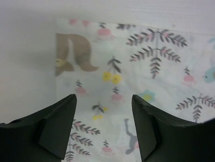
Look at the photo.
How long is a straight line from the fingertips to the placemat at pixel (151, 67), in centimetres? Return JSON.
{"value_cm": 8.9}

